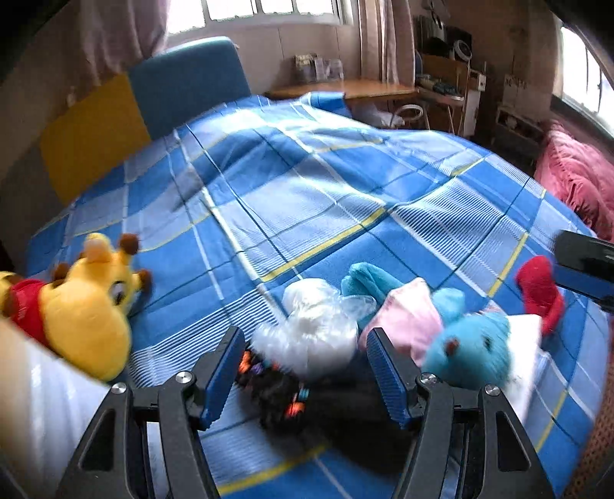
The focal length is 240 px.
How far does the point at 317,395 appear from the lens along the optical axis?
0.14m

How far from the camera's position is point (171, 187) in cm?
37.3

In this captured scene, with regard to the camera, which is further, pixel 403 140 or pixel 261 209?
pixel 403 140

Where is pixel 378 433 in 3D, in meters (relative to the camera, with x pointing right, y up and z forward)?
(0.053, -0.118, 0.133)

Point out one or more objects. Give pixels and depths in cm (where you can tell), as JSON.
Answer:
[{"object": "yellow giraffe plush", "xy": [88, 307]}, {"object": "pink cloth", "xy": [407, 319], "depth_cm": 15.0}, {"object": "crinkled clear plastic bag", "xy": [315, 326]}, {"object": "blue plaid bed", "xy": [307, 184], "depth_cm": 31.8}]

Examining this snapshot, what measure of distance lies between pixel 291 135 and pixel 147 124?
1.693 ft

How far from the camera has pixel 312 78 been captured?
907 mm

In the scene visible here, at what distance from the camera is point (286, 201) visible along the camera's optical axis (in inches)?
11.96

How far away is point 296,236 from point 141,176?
0.45 meters

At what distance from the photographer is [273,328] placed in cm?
16.7

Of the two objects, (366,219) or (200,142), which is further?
(200,142)

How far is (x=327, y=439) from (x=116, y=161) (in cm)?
81.3

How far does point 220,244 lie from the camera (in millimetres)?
271

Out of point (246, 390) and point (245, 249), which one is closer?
point (246, 390)

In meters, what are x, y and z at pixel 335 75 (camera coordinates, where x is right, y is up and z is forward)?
(0.165, 1.028, 0.941)

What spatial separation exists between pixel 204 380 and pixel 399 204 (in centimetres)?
27.9

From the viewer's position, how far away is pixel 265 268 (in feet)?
0.79

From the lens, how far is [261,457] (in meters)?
0.13
